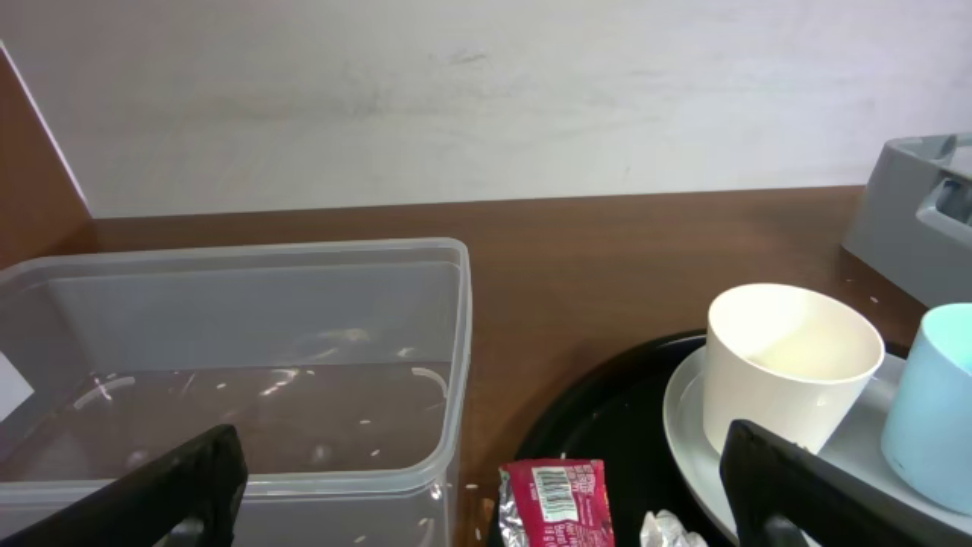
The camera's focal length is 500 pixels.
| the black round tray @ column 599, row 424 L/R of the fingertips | Right. |
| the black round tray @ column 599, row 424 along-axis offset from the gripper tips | 16.7 centimetres. |
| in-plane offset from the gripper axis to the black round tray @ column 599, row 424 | Right: 7.1 centimetres; down: 15.0 centimetres. |
